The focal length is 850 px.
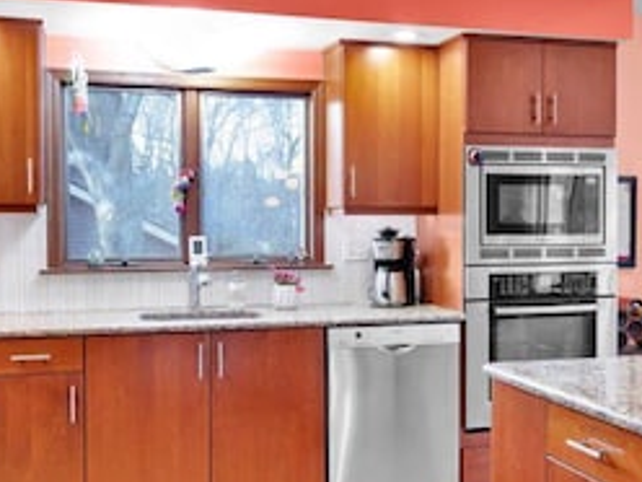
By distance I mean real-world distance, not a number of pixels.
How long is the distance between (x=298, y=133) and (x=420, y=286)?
1.04 m

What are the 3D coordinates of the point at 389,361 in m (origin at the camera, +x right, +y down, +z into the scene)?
(0.32, 0.54, 3.89)

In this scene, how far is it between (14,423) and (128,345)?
52 centimetres

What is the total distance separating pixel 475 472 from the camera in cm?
407

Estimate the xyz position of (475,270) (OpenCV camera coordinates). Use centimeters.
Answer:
(74, 14, 403)

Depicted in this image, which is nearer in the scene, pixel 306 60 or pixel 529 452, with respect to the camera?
pixel 529 452

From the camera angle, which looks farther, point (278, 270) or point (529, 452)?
point (278, 270)

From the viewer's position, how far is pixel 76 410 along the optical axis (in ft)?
11.8

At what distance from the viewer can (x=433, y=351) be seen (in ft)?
13.0

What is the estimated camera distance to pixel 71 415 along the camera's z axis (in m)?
3.58

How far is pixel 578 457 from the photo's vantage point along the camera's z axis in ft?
6.94

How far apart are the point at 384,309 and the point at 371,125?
35.8 inches

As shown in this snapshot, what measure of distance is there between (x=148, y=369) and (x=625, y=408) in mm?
2213

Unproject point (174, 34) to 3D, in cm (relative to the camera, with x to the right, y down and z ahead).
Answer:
(-69, -99, 410)

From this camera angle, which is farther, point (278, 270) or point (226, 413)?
point (278, 270)

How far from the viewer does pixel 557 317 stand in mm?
4134

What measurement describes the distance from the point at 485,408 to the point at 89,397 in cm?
180

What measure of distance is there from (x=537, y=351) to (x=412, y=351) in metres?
0.67

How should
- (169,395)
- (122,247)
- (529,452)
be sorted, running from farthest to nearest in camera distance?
(122,247) → (169,395) → (529,452)

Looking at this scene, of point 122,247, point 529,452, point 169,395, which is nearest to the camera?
point 529,452

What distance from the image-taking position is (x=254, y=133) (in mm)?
4505

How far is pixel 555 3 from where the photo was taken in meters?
4.10

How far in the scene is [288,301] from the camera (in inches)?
169
